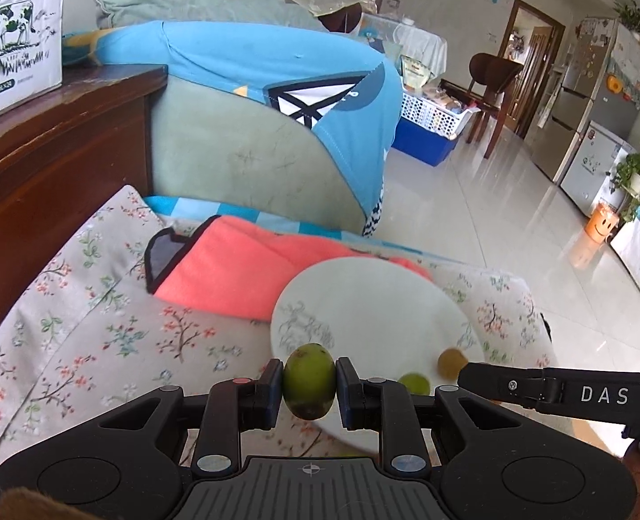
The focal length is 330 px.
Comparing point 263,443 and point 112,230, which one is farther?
point 112,230

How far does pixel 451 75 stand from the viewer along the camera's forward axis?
317.0 cm

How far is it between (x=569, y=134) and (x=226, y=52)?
121.21 inches

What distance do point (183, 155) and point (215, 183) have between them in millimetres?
62

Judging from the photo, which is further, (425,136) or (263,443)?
(425,136)

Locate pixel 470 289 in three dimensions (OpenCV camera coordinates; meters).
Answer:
(0.194, 0.035, 0.395)

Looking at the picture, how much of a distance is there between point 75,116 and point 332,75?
264 millimetres

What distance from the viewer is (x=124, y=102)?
0.928 ft

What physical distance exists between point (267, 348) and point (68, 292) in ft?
0.638

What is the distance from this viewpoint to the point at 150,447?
5.8 centimetres

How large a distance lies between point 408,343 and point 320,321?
3.37 inches

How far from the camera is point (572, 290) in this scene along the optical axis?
114.5 cm

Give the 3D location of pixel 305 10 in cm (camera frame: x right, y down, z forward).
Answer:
(-6.7, -132.7, 139.2)

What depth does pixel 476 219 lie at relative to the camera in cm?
132.9

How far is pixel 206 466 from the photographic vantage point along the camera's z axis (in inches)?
2.20

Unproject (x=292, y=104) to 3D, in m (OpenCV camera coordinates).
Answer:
(-0.030, -0.178, 0.349)

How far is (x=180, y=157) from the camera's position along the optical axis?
412 millimetres

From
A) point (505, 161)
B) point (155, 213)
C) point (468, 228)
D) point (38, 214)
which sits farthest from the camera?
point (505, 161)

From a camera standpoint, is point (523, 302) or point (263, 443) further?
point (523, 302)

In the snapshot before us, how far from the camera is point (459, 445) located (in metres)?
0.066

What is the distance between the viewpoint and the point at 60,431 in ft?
0.537

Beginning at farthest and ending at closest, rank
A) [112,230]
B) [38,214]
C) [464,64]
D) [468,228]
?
[464,64], [468,228], [112,230], [38,214]

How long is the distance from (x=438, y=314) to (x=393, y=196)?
102.9 cm
